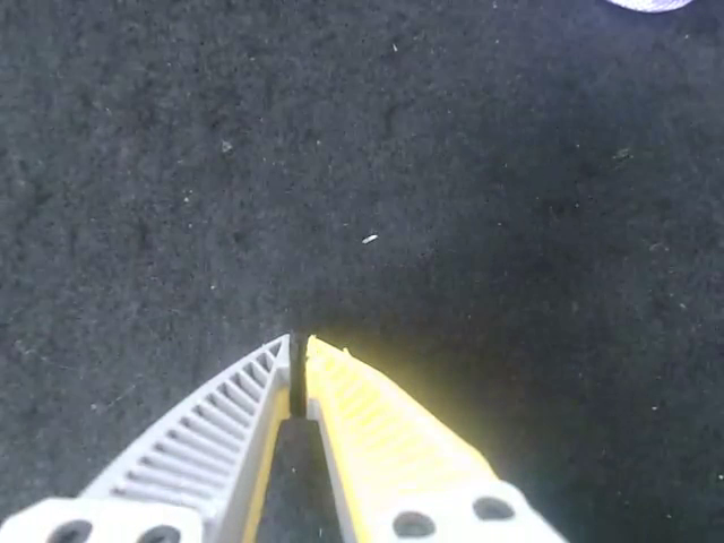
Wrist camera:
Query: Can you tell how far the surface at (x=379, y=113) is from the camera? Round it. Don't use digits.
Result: sixteen centimetres
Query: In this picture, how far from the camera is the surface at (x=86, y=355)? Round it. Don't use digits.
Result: fifteen centimetres
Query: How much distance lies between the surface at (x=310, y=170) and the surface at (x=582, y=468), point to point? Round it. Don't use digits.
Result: eleven centimetres
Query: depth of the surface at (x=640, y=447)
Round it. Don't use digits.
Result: fourteen centimetres
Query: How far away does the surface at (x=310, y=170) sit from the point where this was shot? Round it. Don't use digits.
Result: fifteen centimetres
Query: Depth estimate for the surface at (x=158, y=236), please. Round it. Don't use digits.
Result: fifteen centimetres
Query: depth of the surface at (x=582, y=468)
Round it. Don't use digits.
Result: fourteen centimetres
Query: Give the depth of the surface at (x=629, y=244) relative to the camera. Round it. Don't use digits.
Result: fifteen centimetres
